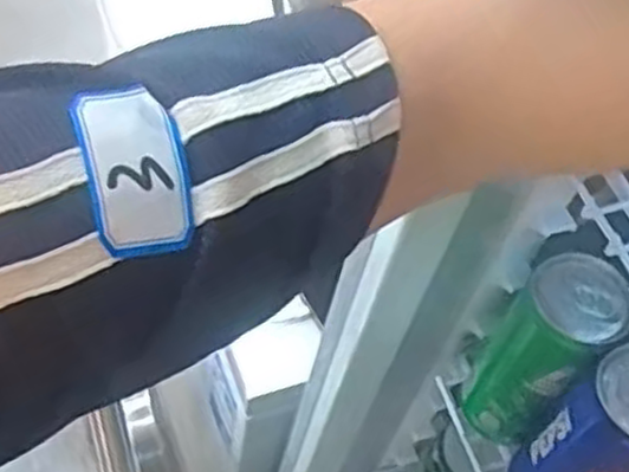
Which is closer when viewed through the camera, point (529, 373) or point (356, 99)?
point (356, 99)

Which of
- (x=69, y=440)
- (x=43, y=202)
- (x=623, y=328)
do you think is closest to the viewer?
(x=43, y=202)

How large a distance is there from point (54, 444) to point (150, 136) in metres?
0.724

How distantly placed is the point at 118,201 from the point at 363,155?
0.249 ft

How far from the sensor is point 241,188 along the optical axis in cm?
23.7

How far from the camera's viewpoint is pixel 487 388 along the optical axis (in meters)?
0.528

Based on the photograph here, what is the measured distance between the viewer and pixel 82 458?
2.881 ft

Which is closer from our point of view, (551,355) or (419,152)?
(419,152)

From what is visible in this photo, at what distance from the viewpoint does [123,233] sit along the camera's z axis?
226mm

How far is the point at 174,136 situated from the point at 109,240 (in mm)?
34

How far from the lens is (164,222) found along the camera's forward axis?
232 mm

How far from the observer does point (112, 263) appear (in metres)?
0.225

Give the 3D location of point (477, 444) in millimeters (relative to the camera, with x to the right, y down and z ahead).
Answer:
(104, 133, 565)

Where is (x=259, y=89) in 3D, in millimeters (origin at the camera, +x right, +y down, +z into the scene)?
(-16, -42, 248)

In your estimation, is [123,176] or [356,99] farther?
[356,99]

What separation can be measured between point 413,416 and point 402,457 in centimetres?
8.1

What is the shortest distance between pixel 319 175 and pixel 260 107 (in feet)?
0.088

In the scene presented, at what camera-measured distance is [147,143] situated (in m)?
0.234

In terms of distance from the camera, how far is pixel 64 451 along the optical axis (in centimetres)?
87.8

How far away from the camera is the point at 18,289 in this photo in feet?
0.693

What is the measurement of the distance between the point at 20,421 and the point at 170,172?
8.6cm

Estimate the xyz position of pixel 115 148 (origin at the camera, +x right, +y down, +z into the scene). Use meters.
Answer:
(-0.053, -0.023, 0.231)

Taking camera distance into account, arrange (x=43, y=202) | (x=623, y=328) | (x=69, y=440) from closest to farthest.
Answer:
(x=43, y=202)
(x=623, y=328)
(x=69, y=440)
